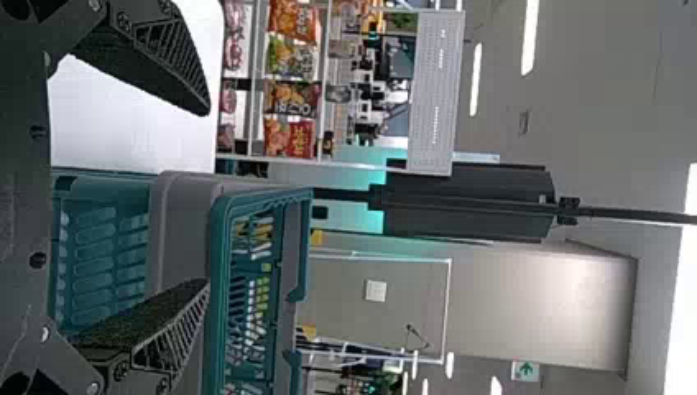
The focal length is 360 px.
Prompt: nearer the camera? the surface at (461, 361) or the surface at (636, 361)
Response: The surface at (636, 361).

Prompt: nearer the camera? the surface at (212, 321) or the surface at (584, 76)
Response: The surface at (212, 321).

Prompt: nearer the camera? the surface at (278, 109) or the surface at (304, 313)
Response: The surface at (278, 109).

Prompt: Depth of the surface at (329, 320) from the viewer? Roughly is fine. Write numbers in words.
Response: Two hundred thirty-one centimetres.

